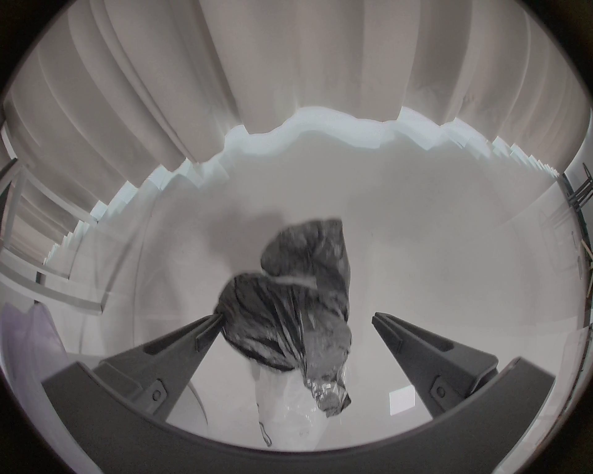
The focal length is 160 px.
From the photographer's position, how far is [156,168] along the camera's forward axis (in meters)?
0.32

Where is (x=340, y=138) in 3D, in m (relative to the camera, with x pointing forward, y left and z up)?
(0.303, -0.095, 0.213)

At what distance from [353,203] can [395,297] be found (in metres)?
0.14

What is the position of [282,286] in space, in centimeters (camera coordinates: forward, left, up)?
(9.0, 0.8, -2.8)

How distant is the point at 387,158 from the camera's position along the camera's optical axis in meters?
0.27

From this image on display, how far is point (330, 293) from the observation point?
0.10 meters

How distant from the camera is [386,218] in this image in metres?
0.21

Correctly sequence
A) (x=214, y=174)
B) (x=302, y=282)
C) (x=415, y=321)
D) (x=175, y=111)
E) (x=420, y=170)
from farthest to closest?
(x=214, y=174) → (x=420, y=170) → (x=175, y=111) → (x=415, y=321) → (x=302, y=282)

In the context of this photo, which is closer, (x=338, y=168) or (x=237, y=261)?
(x=237, y=261)

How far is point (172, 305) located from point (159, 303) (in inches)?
1.36

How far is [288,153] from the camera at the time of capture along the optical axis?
29.6 centimetres

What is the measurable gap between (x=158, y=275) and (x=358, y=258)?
0.32m

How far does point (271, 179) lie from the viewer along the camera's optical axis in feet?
0.89

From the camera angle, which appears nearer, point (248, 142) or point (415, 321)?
point (415, 321)

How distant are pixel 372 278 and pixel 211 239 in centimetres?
23.9

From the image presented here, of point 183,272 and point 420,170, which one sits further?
point 420,170

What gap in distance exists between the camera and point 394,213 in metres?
0.21

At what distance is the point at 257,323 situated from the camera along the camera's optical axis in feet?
0.29

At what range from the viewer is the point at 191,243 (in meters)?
0.24

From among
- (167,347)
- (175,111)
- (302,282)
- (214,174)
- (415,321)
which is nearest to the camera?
(167,347)

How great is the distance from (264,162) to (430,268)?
330 millimetres

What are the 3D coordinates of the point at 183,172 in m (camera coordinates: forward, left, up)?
(0.328, 0.277, 0.162)

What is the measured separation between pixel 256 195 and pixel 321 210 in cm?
11.1
